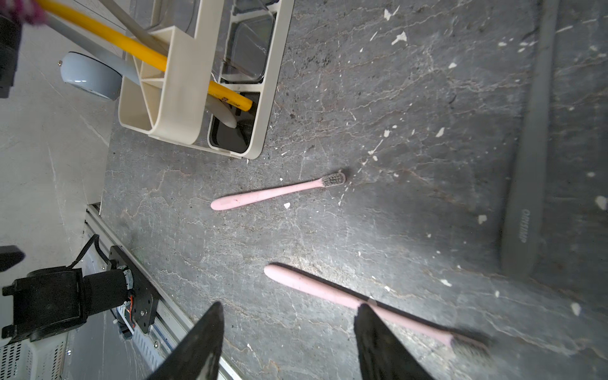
The separation between the fingertips and the grey toothbrush seen at 526,192 measures 15.7 centimetres.
